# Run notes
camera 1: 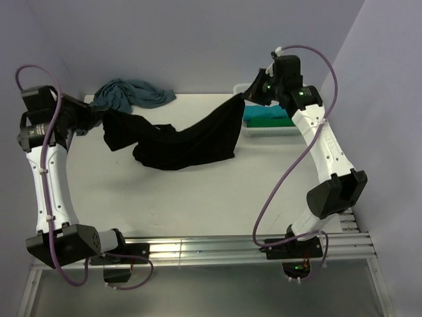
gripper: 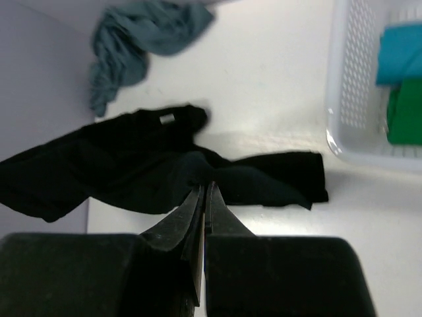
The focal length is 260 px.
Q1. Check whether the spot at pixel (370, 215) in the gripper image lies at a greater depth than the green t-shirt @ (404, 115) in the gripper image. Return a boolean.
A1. True

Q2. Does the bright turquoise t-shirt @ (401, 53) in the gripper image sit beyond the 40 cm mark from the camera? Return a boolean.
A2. False

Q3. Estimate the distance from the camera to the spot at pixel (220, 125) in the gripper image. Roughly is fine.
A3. About 53 cm from the camera.

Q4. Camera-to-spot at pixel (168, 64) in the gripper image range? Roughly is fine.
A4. About 63 cm from the camera.

